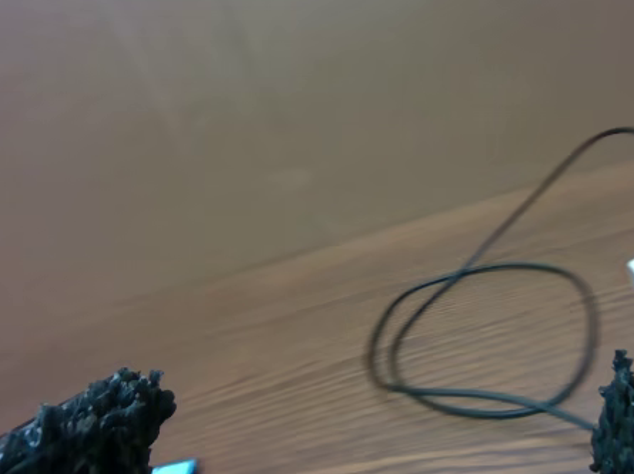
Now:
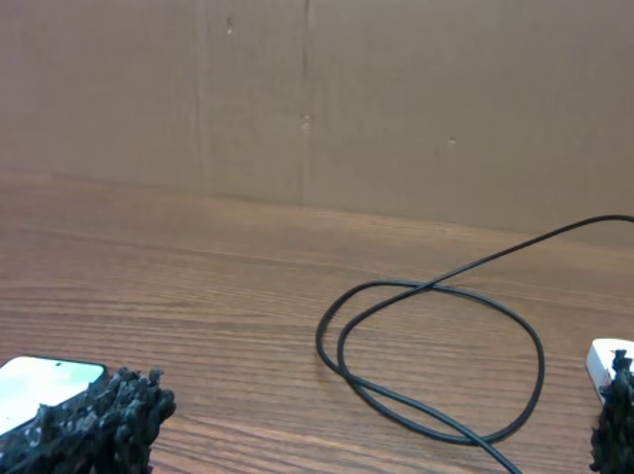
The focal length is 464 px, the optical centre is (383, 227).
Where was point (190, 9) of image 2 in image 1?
[160, 117]
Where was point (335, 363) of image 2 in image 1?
[389, 382]
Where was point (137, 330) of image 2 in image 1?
[213, 417]
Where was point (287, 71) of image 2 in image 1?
[262, 133]
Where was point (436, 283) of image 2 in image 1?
[469, 267]
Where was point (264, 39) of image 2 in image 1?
[230, 114]
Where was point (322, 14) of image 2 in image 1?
[269, 69]
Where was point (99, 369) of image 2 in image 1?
[187, 464]
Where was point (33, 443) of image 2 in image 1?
on the gripper
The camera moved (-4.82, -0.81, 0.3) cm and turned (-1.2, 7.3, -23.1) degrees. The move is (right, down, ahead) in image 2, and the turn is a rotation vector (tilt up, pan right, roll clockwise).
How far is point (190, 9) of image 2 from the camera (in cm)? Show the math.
In image 1: (160, 117)
Lens distortion: small
With the camera's turn undone = (160, 117) rotated by (1.2, -7.3, 23.1) degrees = (152, 2)
Shift in x = 152 − 190 = -38 px
Pixels from centre = 152 − 383 = -231 px
Depth = (focal length × move right − pixels from centre × move ahead) / shift = (464 × (-4.82) − (-231) × 0.3) / (-38) = (-2236.48 − (-69.3)) / (-38) = -2167.18 / (-38) = 57.0 cm
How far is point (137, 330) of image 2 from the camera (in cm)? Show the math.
In image 1: (213, 417)
Lens distortion: small
With the camera's turn undone = (213, 417) rotated by (1.2, -7.3, 23.1) degrees = (81, 320)
Shift in x = 81 − 137 = -56 px
Pixels from centre = 81 − 383 = -302 px
Depth = (focal length × move right − pixels from centre × move ahead) / shift = (464 × (-4.82) − (-302) × 0.3) / (-56) = (-2236.48 − (-90.6)) / (-56) = -2145.88 / (-56) = 38.3 cm
